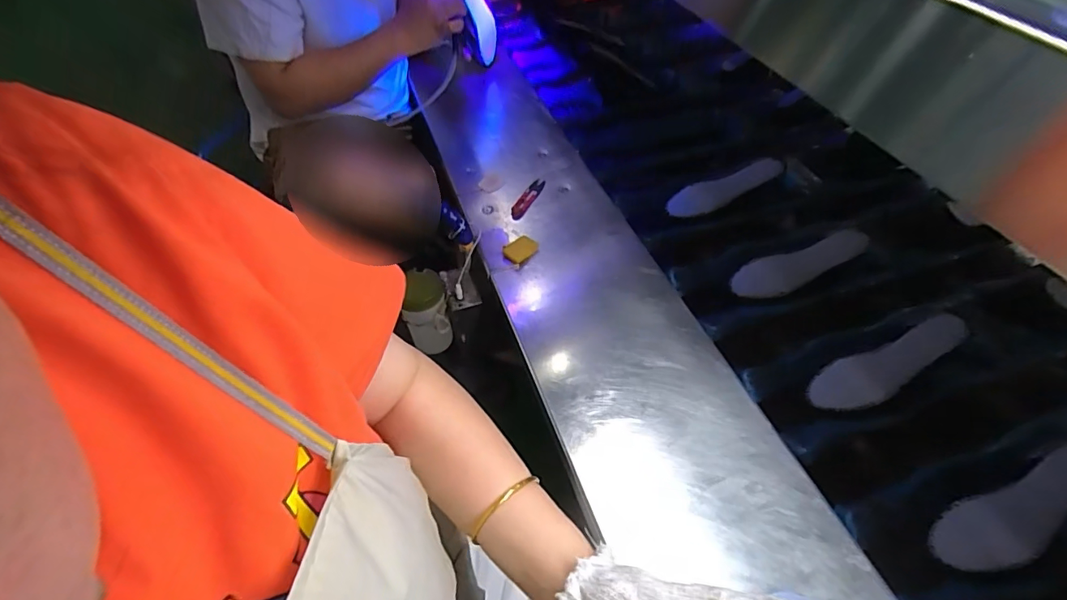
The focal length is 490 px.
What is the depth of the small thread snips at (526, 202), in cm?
81.5
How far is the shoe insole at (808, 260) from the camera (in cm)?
73.0
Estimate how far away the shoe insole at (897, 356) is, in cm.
61.8
